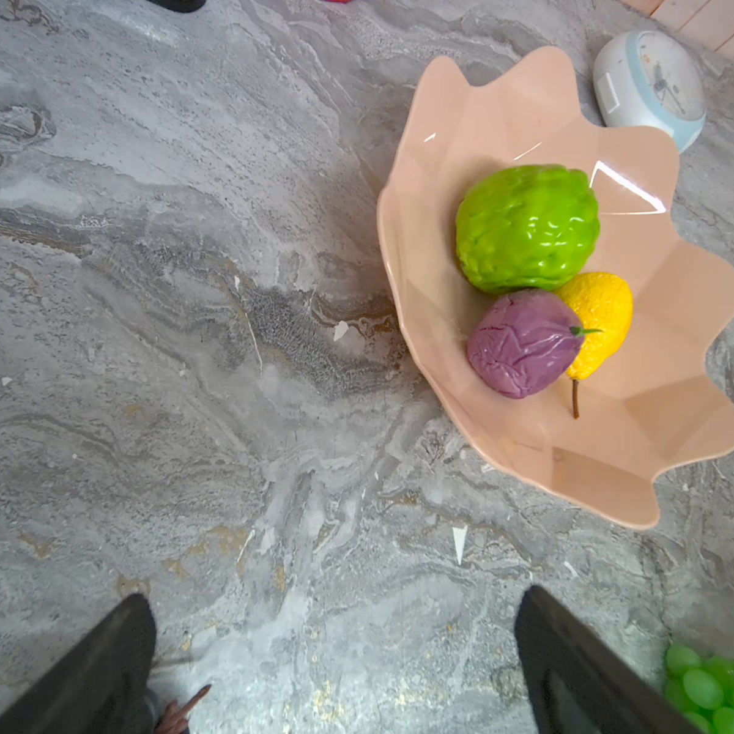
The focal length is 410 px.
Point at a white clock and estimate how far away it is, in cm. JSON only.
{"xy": [649, 90], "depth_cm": 33.4}
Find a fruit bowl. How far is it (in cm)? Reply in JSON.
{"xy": [658, 419], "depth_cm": 24.9}
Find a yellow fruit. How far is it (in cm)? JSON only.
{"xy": [597, 294], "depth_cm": 24.0}
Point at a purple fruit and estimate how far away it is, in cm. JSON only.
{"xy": [527, 337], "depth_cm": 21.4}
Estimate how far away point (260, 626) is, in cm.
19.3
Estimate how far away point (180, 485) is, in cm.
19.3
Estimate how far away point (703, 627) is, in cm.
28.7
